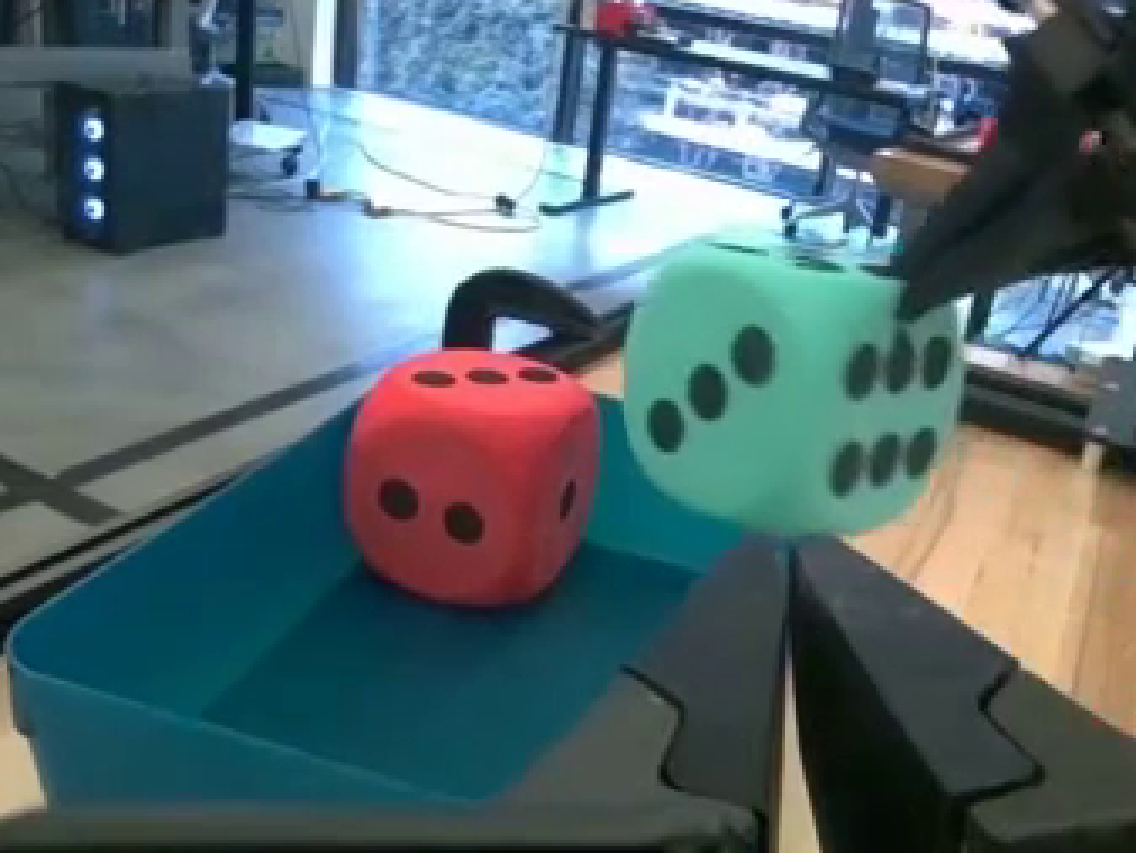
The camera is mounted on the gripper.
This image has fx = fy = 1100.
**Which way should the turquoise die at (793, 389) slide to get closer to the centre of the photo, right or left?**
left

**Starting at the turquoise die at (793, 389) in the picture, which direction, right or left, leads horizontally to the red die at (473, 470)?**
left

